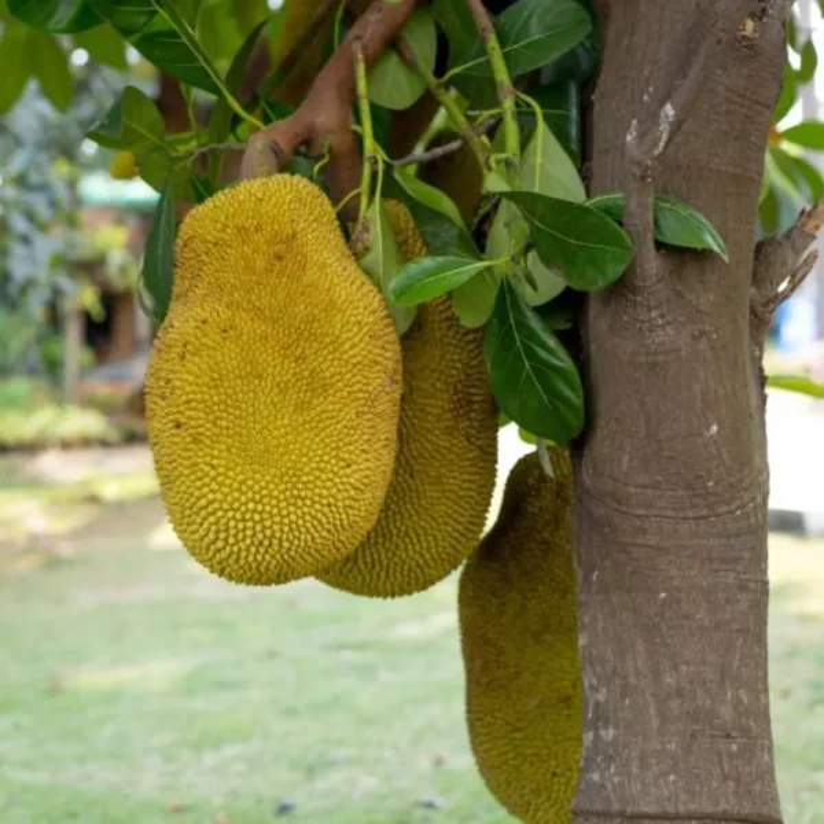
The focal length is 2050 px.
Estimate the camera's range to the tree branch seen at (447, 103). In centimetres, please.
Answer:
around 201 cm
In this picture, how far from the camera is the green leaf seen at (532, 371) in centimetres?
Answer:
around 182 cm
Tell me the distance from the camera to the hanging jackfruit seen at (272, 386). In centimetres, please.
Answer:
around 176 cm
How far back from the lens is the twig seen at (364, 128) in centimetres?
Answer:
around 192 cm
